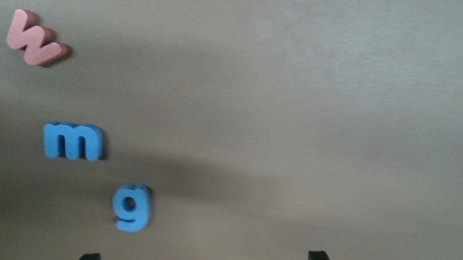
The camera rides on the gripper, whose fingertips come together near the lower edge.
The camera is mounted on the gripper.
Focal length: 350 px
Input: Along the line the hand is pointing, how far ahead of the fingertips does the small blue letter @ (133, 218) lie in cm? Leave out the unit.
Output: 8.2
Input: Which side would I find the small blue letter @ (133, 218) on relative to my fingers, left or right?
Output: left
